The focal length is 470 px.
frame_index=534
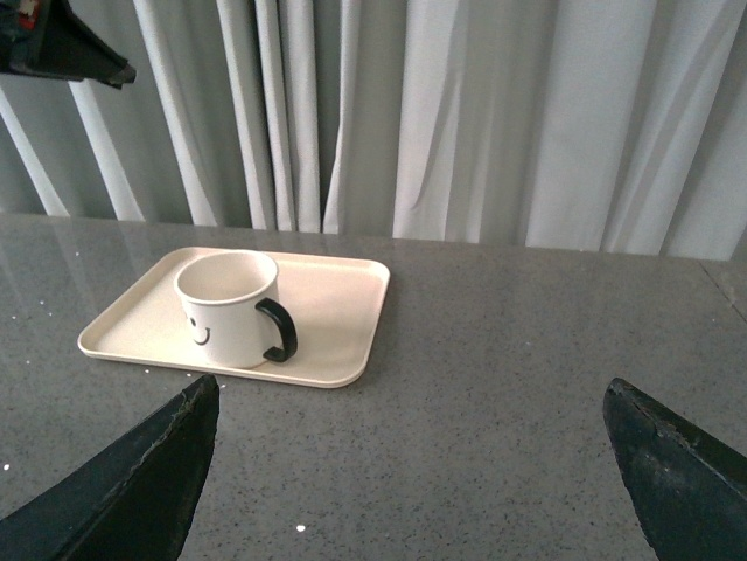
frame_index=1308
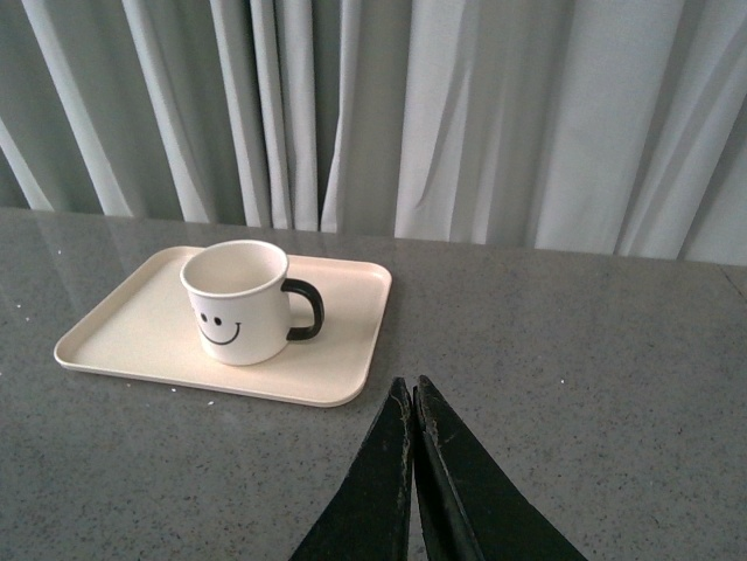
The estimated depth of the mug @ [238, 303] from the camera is 39 cm.
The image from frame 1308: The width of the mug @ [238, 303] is 10 cm.
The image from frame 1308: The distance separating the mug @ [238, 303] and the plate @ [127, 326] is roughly 18 cm.
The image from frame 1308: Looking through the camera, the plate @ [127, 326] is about 49 cm away.
